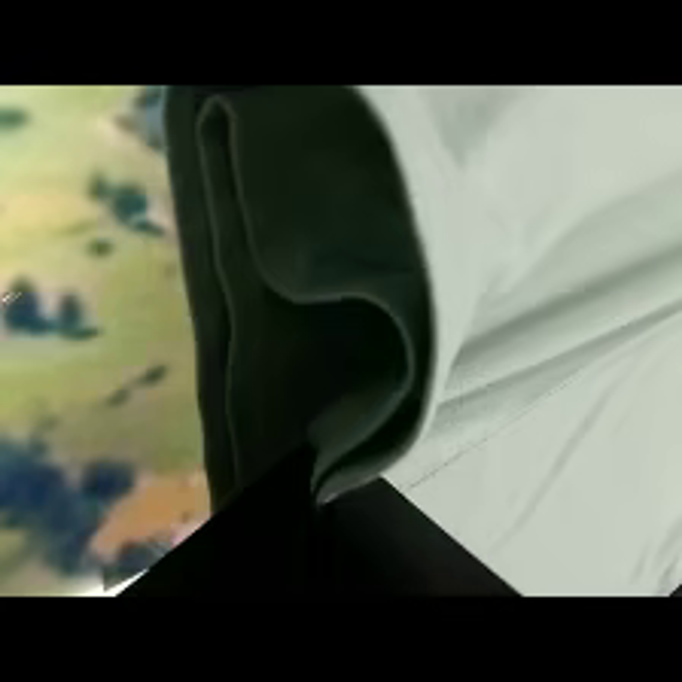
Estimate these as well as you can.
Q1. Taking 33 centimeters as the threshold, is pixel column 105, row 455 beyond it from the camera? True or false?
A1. False.

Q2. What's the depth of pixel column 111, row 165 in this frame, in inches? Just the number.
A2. 5.0

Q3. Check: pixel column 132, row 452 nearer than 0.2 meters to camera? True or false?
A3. True.

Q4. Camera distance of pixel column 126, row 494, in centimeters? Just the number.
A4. 14.0

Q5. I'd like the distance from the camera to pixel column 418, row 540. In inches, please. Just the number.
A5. 4.6

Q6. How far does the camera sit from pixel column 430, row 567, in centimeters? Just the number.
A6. 10.7

